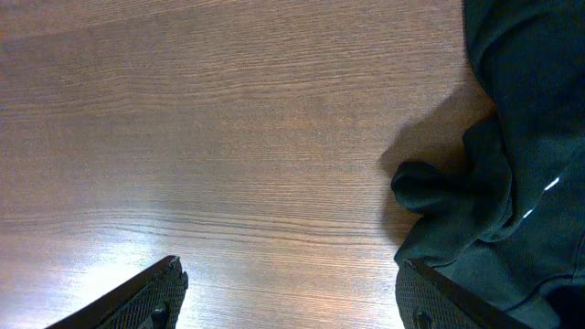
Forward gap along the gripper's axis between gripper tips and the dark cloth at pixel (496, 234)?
0.119 metres
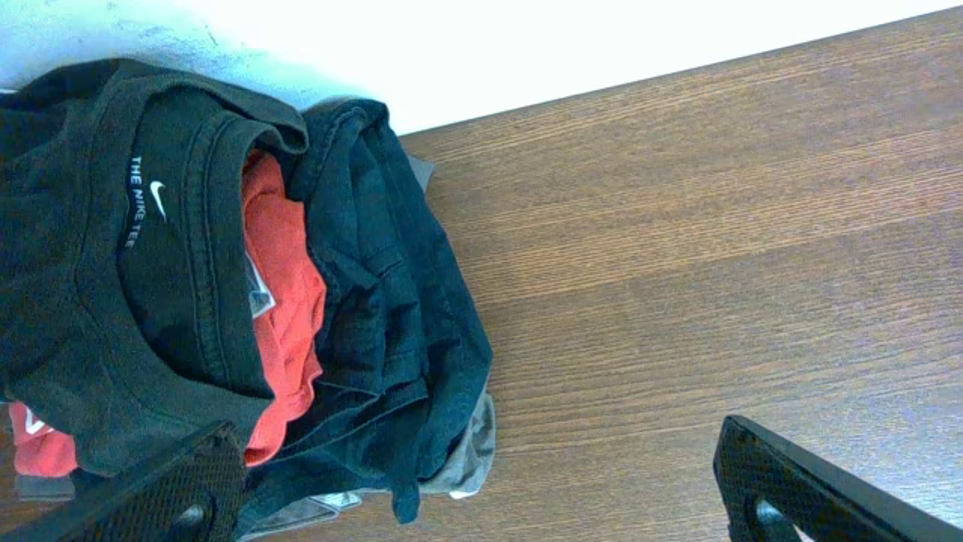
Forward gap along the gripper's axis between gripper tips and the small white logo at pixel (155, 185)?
0.146 metres
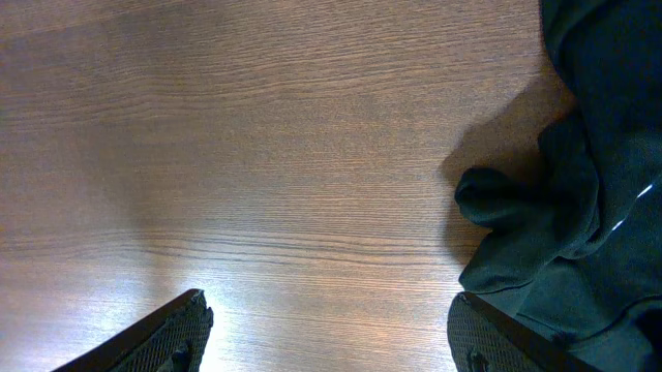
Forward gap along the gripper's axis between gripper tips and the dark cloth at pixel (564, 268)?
0.146 metres
